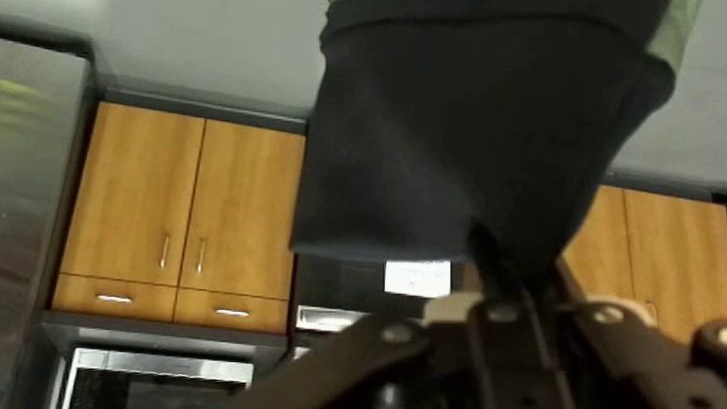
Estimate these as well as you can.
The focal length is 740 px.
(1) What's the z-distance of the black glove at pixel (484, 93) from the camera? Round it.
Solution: Approximately 6 in.
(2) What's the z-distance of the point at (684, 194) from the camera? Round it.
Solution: Approximately 123 in.
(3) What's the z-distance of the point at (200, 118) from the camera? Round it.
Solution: Approximately 102 in.
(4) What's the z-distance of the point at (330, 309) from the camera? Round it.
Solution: Approximately 94 in.
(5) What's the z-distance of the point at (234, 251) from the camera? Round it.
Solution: Approximately 96 in.
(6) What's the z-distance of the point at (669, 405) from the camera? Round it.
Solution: Approximately 4 in.
